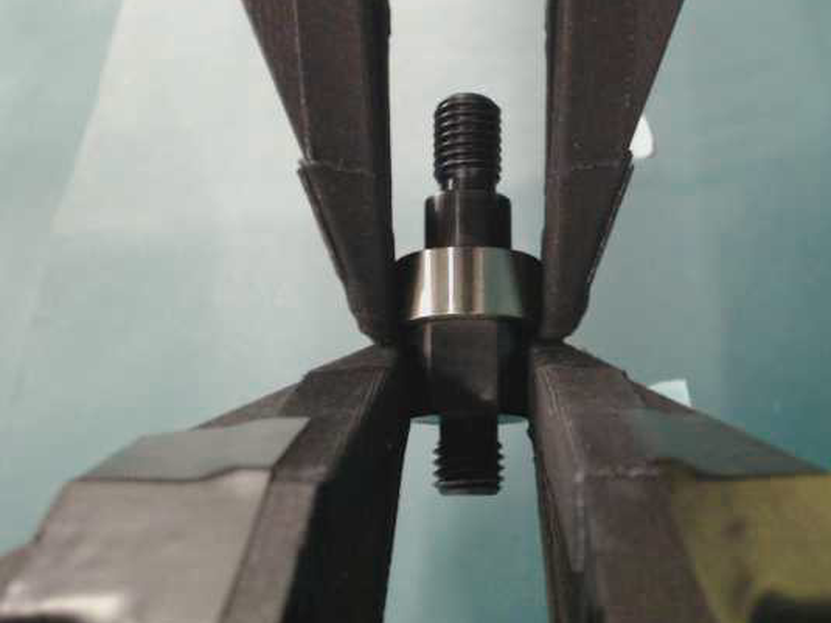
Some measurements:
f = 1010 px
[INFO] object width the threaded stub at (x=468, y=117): 11 millimetres
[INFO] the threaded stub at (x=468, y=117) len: 15 millimetres
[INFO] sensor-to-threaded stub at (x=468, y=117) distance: 162 millimetres
